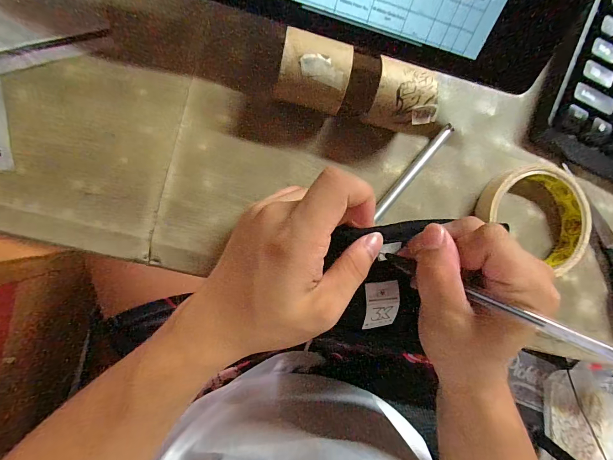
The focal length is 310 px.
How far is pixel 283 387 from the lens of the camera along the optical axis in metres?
0.340

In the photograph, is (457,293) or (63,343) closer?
(457,293)

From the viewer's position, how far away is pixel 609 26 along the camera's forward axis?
9.40 inches

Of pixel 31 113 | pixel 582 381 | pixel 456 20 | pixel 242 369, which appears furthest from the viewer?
pixel 582 381

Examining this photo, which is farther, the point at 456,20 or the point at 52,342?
the point at 52,342

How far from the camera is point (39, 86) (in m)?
0.209

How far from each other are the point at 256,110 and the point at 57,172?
13.3 cm

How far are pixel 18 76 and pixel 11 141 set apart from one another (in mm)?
42

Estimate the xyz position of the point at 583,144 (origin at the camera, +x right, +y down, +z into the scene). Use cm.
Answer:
(22.8, -7.0, 24.6)

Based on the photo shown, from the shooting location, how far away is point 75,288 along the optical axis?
2.314ft

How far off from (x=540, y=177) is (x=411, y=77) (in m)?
0.148

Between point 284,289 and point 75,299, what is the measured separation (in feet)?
2.446

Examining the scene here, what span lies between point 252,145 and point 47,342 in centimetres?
71.6

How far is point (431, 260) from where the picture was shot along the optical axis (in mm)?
160

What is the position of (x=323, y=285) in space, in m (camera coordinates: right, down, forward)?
(0.010, 0.030, 0.169)

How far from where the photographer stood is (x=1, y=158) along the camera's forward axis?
20.6 cm

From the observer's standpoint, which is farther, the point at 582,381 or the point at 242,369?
the point at 582,381

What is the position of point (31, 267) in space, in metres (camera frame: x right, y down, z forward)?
(-0.523, 0.071, 0.625)

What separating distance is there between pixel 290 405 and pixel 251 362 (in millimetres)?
83

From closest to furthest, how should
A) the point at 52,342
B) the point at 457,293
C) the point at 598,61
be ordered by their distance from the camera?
the point at 457,293 < the point at 598,61 < the point at 52,342

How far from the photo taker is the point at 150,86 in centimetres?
21.4

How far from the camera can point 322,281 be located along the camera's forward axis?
17.1 cm

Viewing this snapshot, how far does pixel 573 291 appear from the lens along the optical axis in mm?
262
